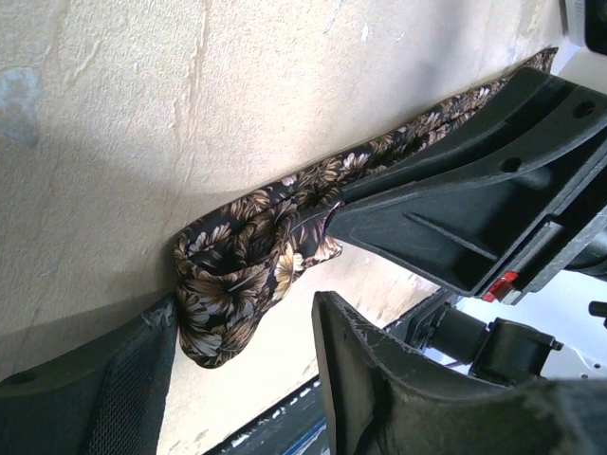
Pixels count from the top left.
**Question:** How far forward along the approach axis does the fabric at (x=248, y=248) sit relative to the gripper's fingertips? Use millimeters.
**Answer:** Along the tool axis, the fabric at (x=248, y=248) sits beyond the tool tip by 20 mm.

